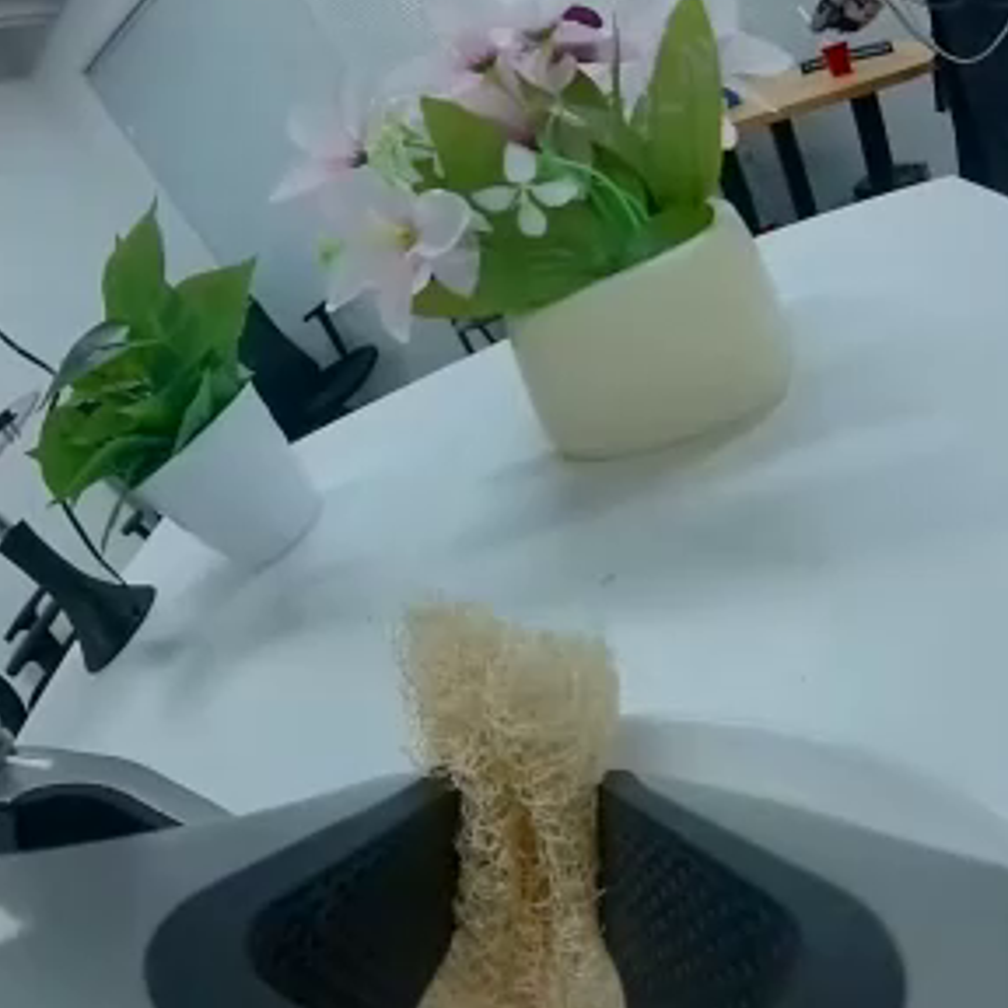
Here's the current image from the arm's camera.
the flower pot near (677, 348) maximum length (mm):
111
camera depth of the flower pot near (677, 348) (mm):
196
